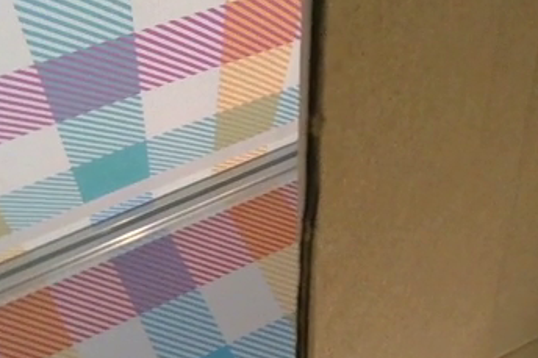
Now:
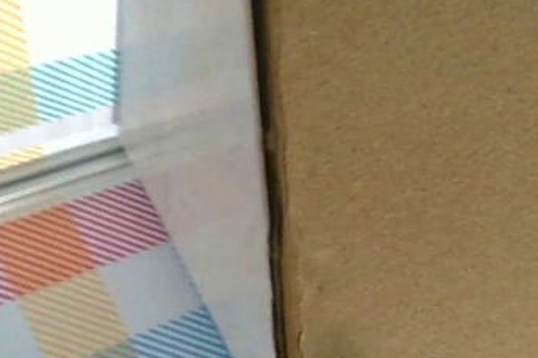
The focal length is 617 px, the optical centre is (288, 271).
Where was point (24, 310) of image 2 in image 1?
[261, 269]
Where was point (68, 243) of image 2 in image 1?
[286, 218]
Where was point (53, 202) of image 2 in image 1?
[272, 187]
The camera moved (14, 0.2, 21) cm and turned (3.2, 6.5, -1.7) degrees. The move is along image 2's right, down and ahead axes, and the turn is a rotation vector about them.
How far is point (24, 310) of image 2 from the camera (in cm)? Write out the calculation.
Match in image 1: (261, 269)
Lens distortion: small
Corrected for the turn = (261, 269) rotated by (-3.2, -6.5, 1.7) degrees = (190, 302)
Parallax in x = 190 − 24 = 166 px
Pixels from centre = 190 − 288 = -98 px
Depth = (focal length × move right − pixels from centre × move ahead) ÷ parallax = (617 × 14 − (-98) × 21) ÷ 166 = (8638 − (-2058)) ÷ 166 = 10696 ÷ 166 = 64.4 cm
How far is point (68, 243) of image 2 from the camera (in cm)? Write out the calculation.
Match in image 1: (286, 218)
Lens distortion: small
Corrected for the turn = (286, 218) rotated by (-3.2, -6.5, 1.7) degrees = (217, 251)
Parallax in x = 217 − 68 = 149 px
Pixels from centre = 217 − 288 = -71 px
Depth = (focal length × move right − pixels from centre × move ahead) ÷ parallax = (617 × 14 − (-71) × 21) ÷ 149 = (8638 − (-1491)) ÷ 149 = 10129 ÷ 149 = 68.0 cm
